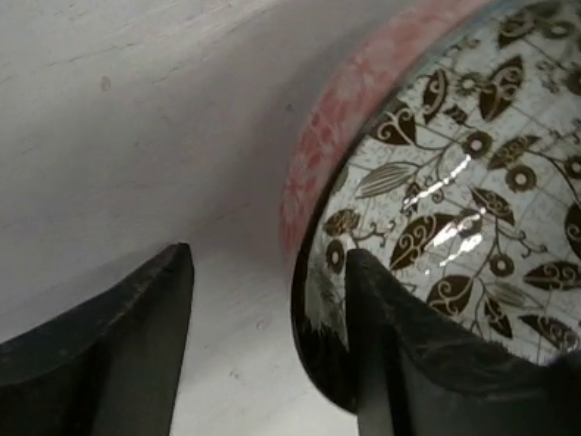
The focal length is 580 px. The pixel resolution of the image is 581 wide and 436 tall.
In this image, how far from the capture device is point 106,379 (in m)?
0.084

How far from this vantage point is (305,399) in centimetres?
21.5

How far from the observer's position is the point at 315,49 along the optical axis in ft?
0.461

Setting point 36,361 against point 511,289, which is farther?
point 511,289

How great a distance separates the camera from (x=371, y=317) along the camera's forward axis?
0.101 m

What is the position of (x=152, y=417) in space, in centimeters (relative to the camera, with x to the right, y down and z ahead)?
(-2.6, 3.8, 11.0)

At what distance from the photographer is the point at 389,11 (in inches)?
5.66

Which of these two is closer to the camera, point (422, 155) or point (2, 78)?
point (2, 78)

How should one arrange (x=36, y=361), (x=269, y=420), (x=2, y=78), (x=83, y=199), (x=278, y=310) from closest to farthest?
(x=36, y=361), (x=2, y=78), (x=83, y=199), (x=278, y=310), (x=269, y=420)

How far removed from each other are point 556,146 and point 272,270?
0.090m

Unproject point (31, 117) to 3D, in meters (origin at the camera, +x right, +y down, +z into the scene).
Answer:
(-0.054, -0.021, 0.119)

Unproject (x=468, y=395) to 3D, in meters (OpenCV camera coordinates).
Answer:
(0.014, 0.014, 0.047)

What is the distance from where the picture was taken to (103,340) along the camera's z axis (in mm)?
87

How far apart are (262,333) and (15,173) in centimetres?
9.3

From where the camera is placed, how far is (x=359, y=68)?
0.104 metres

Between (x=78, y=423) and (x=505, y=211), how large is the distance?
5.52 inches

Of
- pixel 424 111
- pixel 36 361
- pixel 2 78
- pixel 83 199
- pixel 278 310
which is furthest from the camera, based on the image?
pixel 278 310

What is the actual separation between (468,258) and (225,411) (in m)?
0.096

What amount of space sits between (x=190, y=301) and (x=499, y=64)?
0.103m

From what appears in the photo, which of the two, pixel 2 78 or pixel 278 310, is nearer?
pixel 2 78

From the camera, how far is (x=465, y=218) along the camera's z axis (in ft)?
0.577

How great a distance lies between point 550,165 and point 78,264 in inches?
5.28

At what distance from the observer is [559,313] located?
0.167 metres
